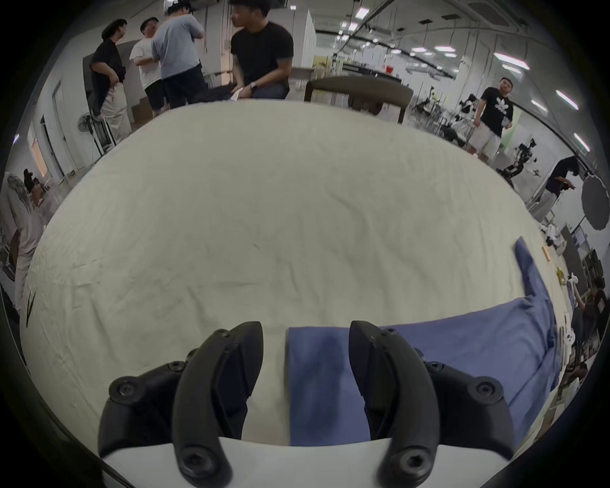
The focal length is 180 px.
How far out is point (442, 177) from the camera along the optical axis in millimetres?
322

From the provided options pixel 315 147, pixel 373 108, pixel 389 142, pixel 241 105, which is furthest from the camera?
pixel 373 108

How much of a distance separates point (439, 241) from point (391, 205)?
86 mm

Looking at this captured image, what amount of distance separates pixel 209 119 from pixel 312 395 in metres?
0.630

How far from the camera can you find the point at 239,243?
171mm

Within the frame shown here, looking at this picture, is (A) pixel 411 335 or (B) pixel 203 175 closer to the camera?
(A) pixel 411 335

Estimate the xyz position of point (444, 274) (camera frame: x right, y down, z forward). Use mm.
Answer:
(167, 36, 173)

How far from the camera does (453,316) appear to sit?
14.2 centimetres

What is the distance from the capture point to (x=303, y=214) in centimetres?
20.0

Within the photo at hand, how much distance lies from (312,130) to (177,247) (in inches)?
14.61

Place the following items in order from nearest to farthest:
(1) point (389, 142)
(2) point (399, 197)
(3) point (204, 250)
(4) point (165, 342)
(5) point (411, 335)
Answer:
(4) point (165, 342) → (5) point (411, 335) → (3) point (204, 250) → (2) point (399, 197) → (1) point (389, 142)

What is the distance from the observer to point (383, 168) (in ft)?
0.951

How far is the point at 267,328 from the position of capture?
0.428 ft

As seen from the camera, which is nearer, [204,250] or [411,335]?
[411,335]

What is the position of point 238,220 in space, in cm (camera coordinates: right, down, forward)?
(-7.4, -2.6, 18.7)

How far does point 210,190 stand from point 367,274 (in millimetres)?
217

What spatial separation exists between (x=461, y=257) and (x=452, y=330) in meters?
0.112

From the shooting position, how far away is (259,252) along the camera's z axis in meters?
0.168

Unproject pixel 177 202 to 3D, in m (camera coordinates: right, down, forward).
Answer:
(-0.170, -0.056, 0.196)

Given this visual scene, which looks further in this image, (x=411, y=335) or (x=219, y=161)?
(x=219, y=161)

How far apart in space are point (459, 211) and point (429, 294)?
21.7cm

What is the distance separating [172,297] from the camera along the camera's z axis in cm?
13.1

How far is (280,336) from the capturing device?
0.419ft
